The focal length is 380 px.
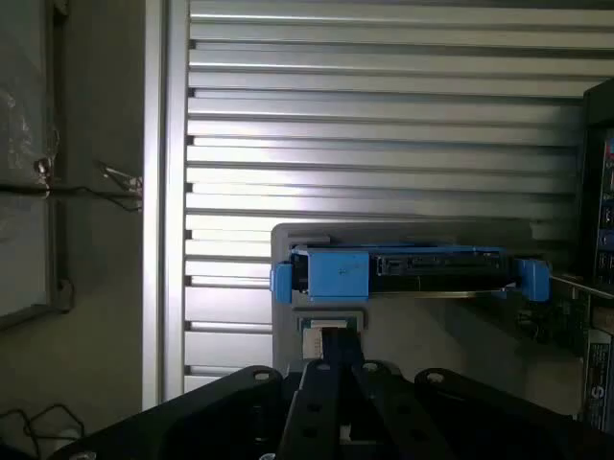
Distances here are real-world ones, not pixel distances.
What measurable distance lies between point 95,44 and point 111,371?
3.282 ft

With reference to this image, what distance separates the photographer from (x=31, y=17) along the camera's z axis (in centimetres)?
103.2

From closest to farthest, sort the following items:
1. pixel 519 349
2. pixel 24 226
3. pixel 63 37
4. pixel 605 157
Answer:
pixel 519 349 → pixel 605 157 → pixel 24 226 → pixel 63 37

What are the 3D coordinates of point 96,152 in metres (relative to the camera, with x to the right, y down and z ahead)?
(-0.630, -0.246, 1.126)

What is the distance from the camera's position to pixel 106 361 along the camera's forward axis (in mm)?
1175

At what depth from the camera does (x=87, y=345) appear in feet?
3.853

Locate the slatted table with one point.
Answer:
[317,206]

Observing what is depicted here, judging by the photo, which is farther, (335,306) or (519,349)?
(335,306)

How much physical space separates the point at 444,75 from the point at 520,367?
234mm

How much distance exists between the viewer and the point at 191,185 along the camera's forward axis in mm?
323

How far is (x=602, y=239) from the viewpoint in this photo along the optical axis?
28.9cm

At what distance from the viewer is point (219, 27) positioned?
31.3cm

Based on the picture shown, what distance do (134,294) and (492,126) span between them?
1.121 metres

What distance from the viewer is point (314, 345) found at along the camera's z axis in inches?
11.89

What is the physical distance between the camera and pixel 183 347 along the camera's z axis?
32.8 cm

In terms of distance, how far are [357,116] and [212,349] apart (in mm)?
234

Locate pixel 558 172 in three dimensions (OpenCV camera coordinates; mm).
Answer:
(212, -52, 313)

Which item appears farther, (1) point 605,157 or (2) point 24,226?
(2) point 24,226
